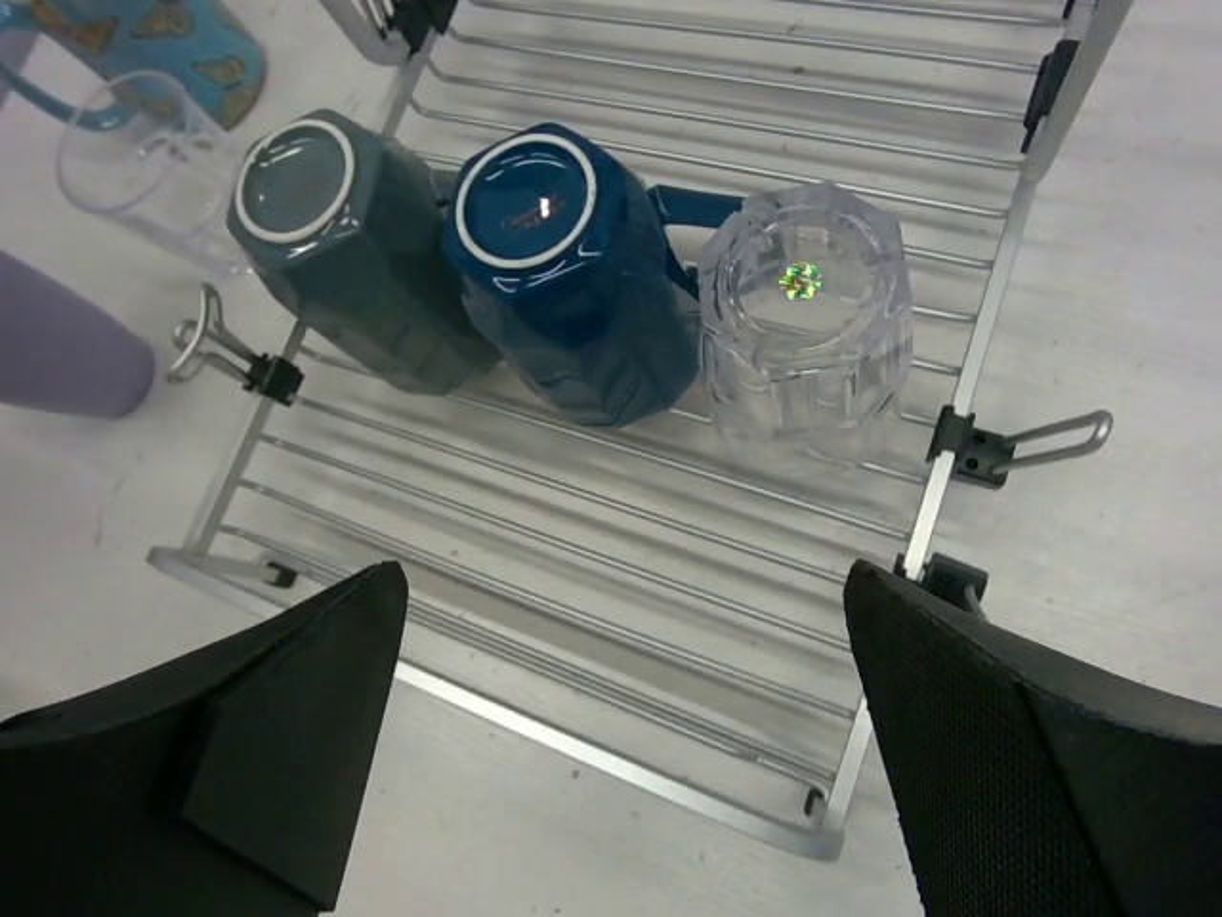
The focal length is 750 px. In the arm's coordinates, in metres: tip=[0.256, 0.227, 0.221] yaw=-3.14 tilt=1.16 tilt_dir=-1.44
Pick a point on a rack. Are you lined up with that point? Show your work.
Rack: pixel (625, 593)
Going straight down, the gripper lands at: (744, 626)
Error right in the picture ≈ -0.055 m
Error up in the picture ≈ 0.016 m
Picture right, in the arm's axes = (cos(yaw), sin(yaw)) = (cos(-3.14), sin(-3.14)) = (-1.000, -0.002)
Picture up, in the arm's axes = (-sin(yaw), cos(yaw)) = (0.002, -1.000)
Move = error right × picture right + error up × picture up = -0.055 × (-1.000, -0.002) + 0.016 × (0.002, -1.000) = (0.055, -0.016) m
Goal = tip + move = (0.256, 0.227) + (0.055, -0.016) = (0.311, 0.211) m
Length of the move = √(0.055² + (-0.016)²) = 0.057 m
Lined up (within 0.02 m)? 0.057 ≥ 0.02, so no
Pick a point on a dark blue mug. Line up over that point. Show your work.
Dark blue mug: pixel (579, 287)
Going straight down, the gripper lands at: (744, 626)
Error right in the picture ≈ -0.029 m
Error up in the picture ≈ 0.093 m
Picture right, in the arm's axes = (cos(yaw), sin(yaw)) = (cos(-3.14), sin(-3.14)) = (-1.000, -0.002)
Picture up, in the arm's axes = (-sin(yaw), cos(yaw)) = (0.002, -1.000)
Move = error right × picture right + error up × picture up = -0.029 × (-1.000, -0.002) + 0.093 × (0.002, -1.000) = (0.029, -0.093) m
Goal = tip + move = (0.256, 0.227) + (0.029, -0.093) = (0.285, 0.134) m
Length of the move = √(0.029² + (-0.093)²) = 0.097 m
Lined up before the move (within 0.02 m)? 0.097 ≥ 0.02, so no
